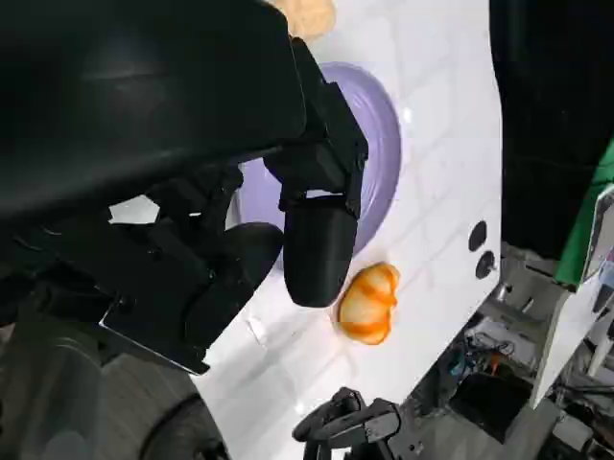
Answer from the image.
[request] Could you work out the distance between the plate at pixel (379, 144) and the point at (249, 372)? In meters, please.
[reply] 0.280
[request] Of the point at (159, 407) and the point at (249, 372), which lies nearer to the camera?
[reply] point at (249, 372)
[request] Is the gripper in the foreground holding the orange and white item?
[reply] No, the orange and white item is lying on the table outside the gripper's fingers.
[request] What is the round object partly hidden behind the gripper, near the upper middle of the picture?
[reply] It is a purple plate.
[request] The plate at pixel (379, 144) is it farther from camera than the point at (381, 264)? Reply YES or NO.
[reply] NO
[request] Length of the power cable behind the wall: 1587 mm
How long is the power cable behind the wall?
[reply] 1587 mm
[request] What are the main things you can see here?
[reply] A black gripper, a purple plate, a white table, an orange and white bread-like item, a second black gripper and some cables.
